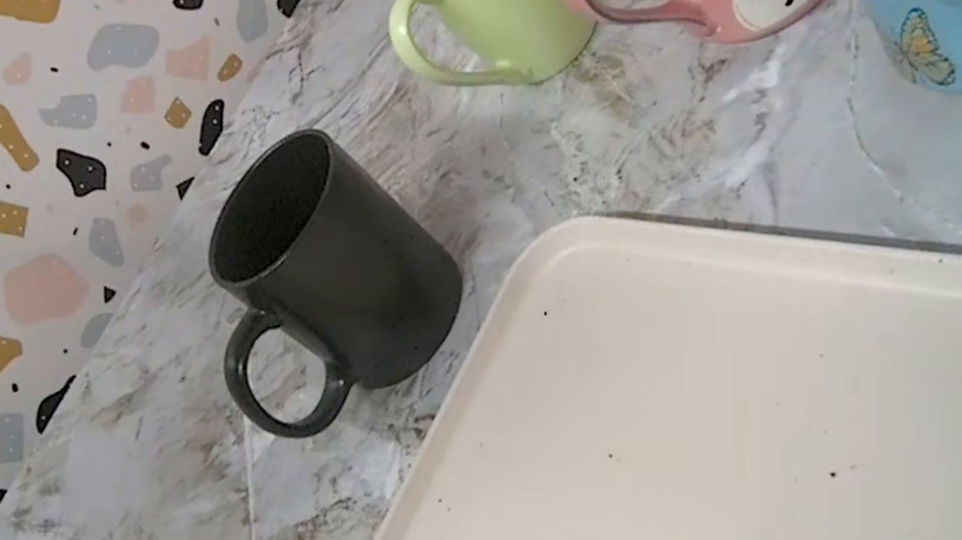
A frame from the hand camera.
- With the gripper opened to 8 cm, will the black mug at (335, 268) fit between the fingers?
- No
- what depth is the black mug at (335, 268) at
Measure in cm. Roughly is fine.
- 41 cm
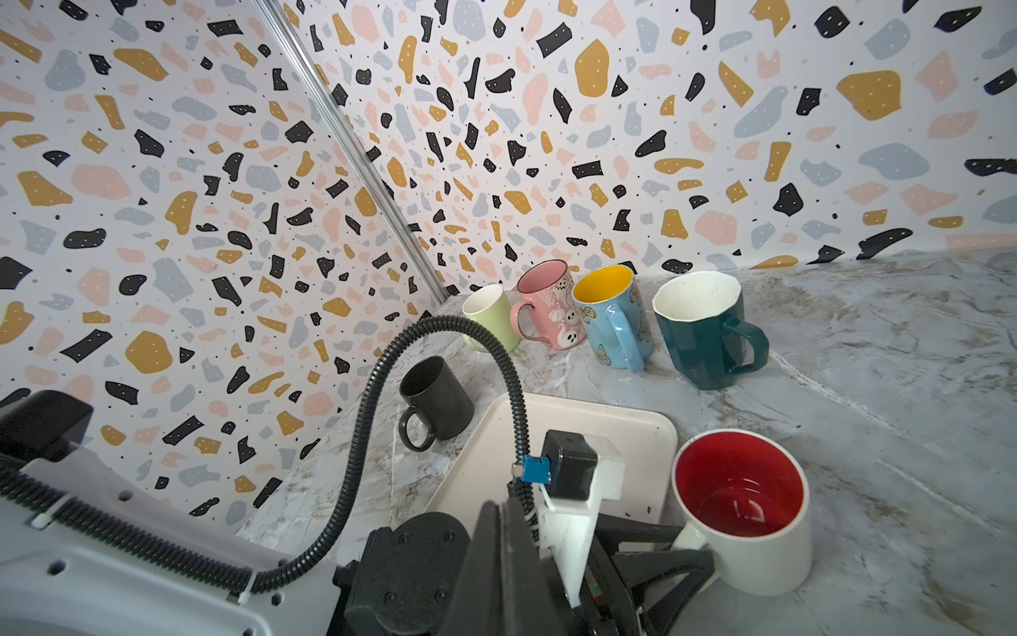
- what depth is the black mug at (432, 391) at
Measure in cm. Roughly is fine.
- 52 cm
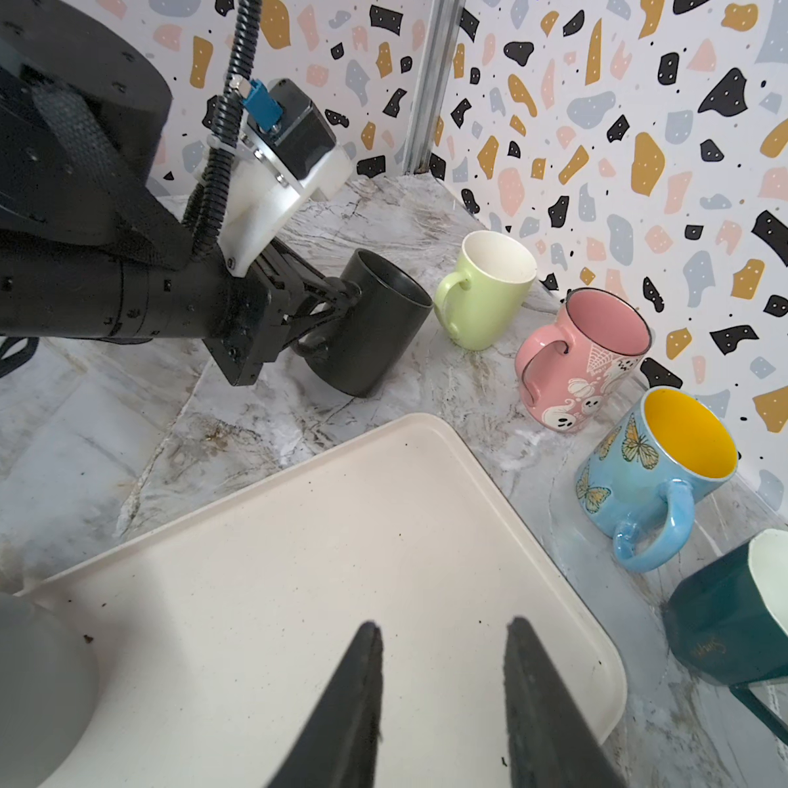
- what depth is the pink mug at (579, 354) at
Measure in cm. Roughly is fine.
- 39 cm
